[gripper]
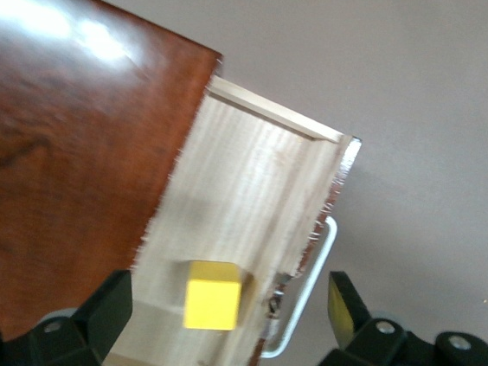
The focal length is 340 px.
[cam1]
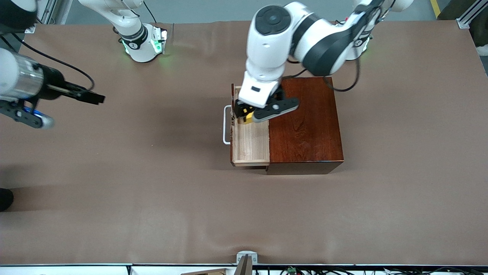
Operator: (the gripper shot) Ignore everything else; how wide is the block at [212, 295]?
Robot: 2.1 inches.
